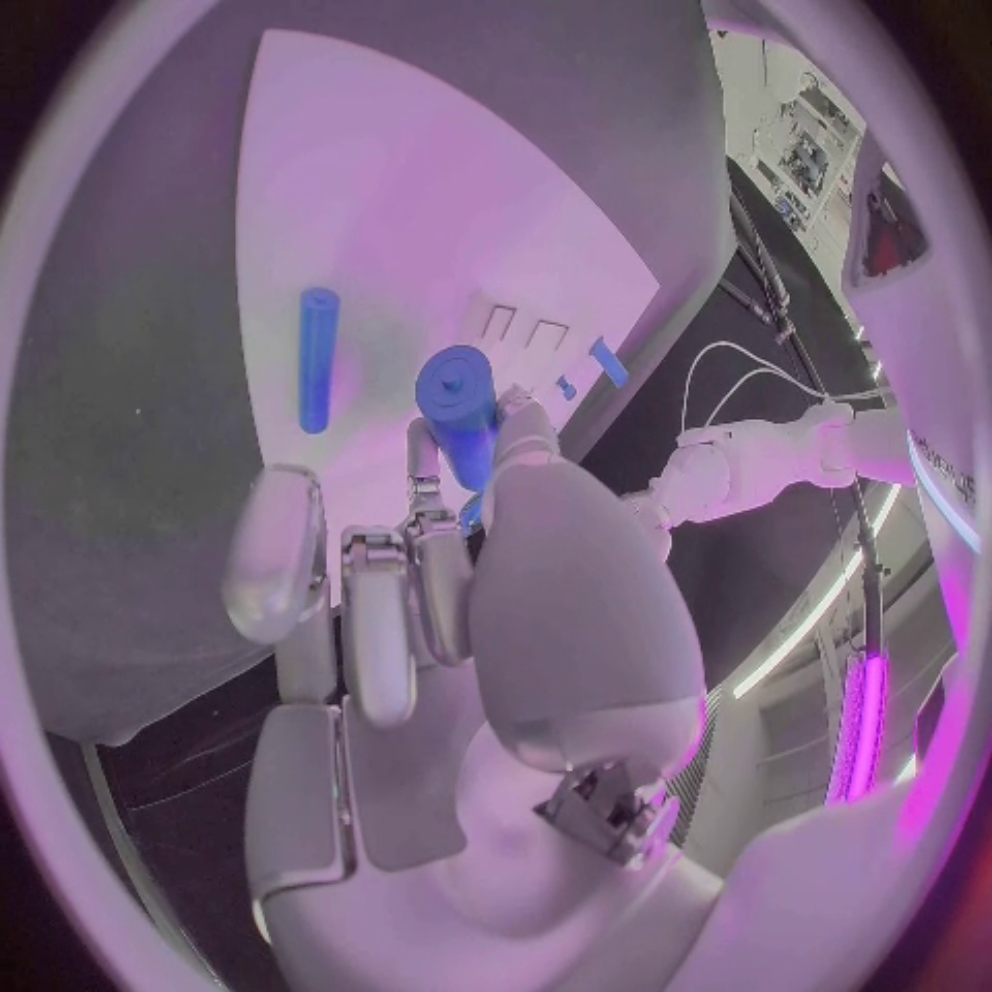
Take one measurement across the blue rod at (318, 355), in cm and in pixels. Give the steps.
True size ≈ 4.9 cm
Opposite edges: (316, 433), (320, 288)
Size in the image = √((320 − 316)² + (433 − 288)²) = 145 px
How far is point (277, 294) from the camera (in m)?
0.071
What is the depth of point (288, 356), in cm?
9.0
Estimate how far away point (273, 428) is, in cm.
10.6
